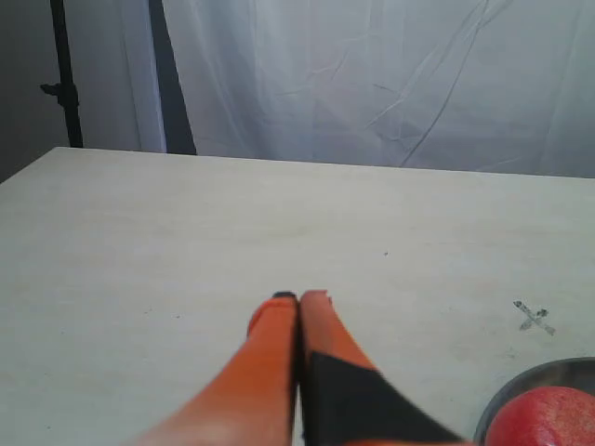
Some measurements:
Query: How far sideways must you move the gripper to be aligned with the apple at pixel x=544, y=421 in cm?
Result: right by 13.9 cm
Query: After going 4 cm forward, am I still short of the apple at pixel x=544, y=421? Yes or no?
Result: yes
Query: Looking through the gripper camera, what's the vertical distance between the gripper's aim line and the apple at pixel x=544, y=421 in cm?
Result: down by 13.6 cm
